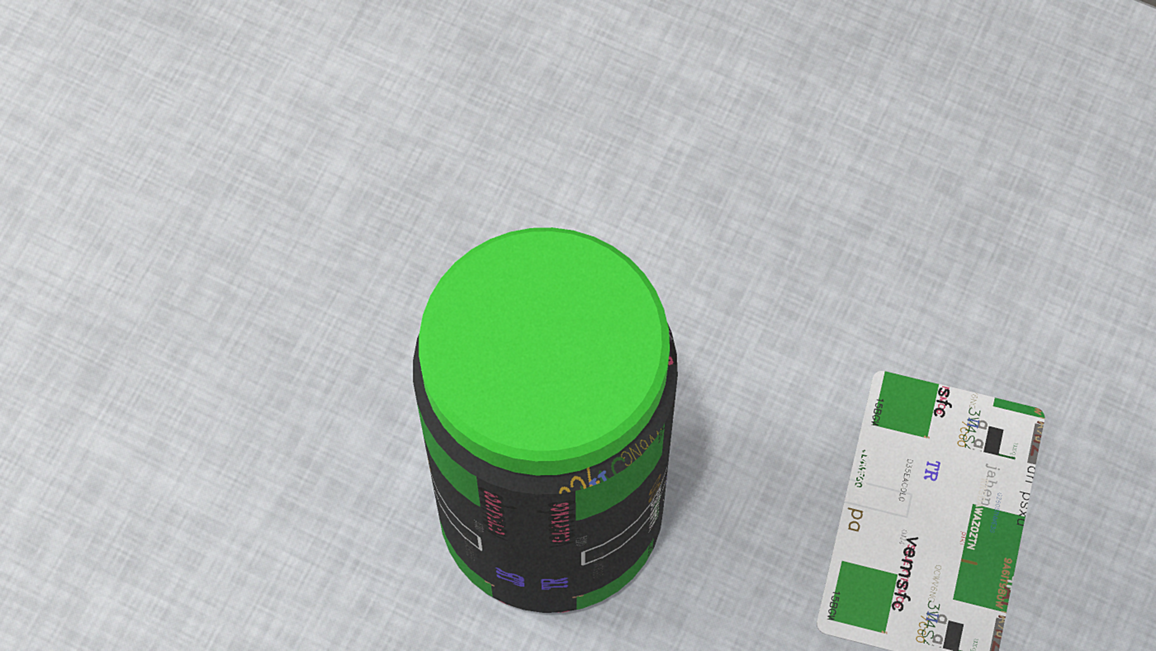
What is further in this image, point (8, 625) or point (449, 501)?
point (8, 625)

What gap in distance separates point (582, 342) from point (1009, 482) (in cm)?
19.2

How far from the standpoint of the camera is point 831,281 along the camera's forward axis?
0.737 meters

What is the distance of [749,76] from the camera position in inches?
30.09

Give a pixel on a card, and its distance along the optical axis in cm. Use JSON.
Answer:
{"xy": [931, 519], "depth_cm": 70.8}

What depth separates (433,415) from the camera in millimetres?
589

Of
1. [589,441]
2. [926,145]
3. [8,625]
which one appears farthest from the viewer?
[926,145]

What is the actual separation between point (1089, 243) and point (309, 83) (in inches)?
10.09

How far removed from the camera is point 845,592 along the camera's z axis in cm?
69.9

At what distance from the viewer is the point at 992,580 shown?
70.0 cm

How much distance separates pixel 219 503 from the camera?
71.1 cm

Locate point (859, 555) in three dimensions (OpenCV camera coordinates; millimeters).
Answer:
(85, 69, 703)

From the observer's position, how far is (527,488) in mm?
584

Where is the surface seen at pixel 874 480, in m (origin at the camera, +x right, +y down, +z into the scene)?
(0.090, 0.047, 0.712)

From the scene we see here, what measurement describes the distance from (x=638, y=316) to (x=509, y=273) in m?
0.034

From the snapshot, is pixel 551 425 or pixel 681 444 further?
pixel 681 444

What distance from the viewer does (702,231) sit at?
2.440 feet

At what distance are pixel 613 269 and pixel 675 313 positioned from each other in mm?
150
